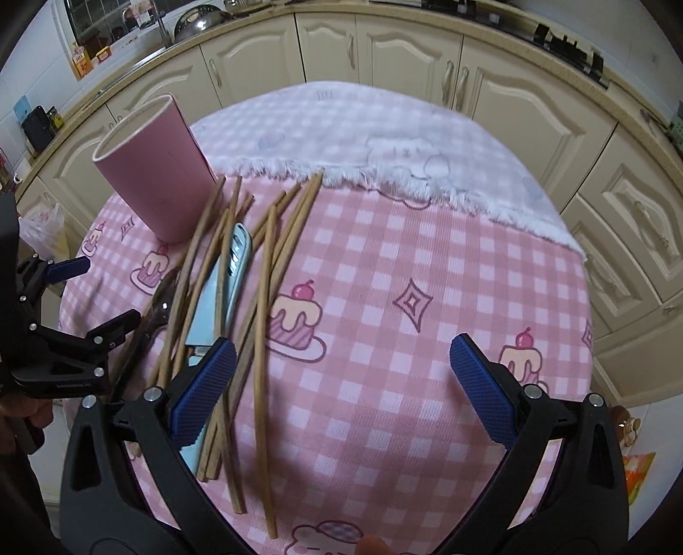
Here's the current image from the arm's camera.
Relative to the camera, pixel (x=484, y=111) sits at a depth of 52.3 centimeters.
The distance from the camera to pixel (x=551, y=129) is 39.3 centimeters.
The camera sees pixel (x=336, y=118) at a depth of 26.8 centimeters.
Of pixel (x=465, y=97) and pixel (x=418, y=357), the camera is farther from pixel (x=465, y=97).
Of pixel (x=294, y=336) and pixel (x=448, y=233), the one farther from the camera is pixel (x=448, y=233).
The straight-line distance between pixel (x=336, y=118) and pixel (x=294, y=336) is 23.7 centimeters.
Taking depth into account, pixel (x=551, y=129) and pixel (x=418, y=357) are 60.5 centimeters apart.
